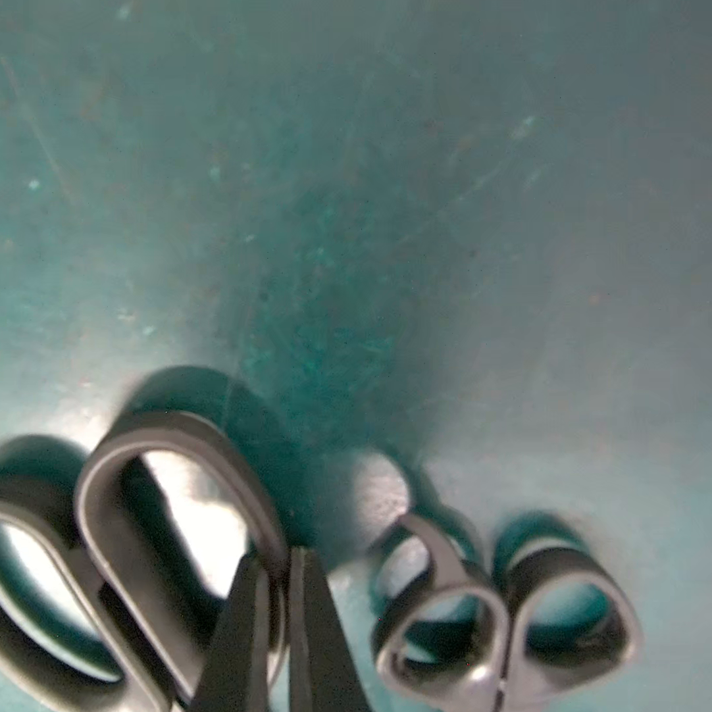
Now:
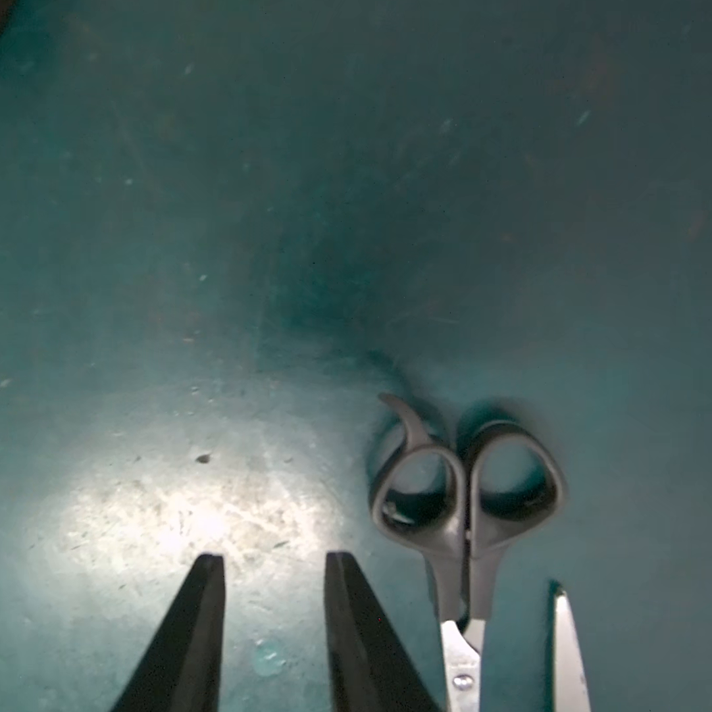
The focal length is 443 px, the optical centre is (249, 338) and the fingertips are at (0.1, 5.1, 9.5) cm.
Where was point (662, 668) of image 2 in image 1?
out of view
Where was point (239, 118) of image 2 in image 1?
[207, 94]
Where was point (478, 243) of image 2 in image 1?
[555, 301]
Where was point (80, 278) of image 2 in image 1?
out of view
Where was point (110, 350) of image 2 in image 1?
[13, 422]
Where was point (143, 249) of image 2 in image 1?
[59, 285]
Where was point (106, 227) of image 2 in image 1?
[2, 249]
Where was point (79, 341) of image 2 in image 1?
out of view
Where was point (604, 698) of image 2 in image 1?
out of view
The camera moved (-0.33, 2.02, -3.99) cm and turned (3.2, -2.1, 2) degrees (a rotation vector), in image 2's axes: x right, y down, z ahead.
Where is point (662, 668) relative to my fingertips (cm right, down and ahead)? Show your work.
In image 1: out of view, so can't triangulate
Estimated depth ≈ 14.2 cm
Right of the camera ≈ 13.3 cm
Down from the camera ≈ 9.9 cm
Offset = (right, down, depth) − fingertips = (13.3, 9.9, 14.2) − (0.1, 5.1, 9.5) = (13.2, 4.8, 4.7) cm
Between the fingers? no
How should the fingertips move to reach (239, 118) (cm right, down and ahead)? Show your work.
In image 1: (207, 94)
Lens distortion: small
Corrected for the turn = (207, 94) rotated by (-3.2, 2.1, -2) degrees = (216, 127)
Parallax in x = 216 − 239 = -23 px
Pixels from centre = 216 − 249 = -33 px
Depth = (focal length × move right − pixels from centre × move ahead) ÷ parallax = (443 × (-0.33) − (-33) × (-3.99)) ÷ (-23) = (-146.19 − 131.67) ÷ (-23) = -277.86 ÷ (-23) = 12.1 cm
Right of the camera ≈ -0.3 cm
Down from the camera ≈ -5.6 cm
Offset = (right, down, depth) − fingertips = (-0.3, -5.6, 12.1) − (0.1, 5.1, 9.5) = (-0.4, -10.7, 2.6) cm
Between the fingers? no
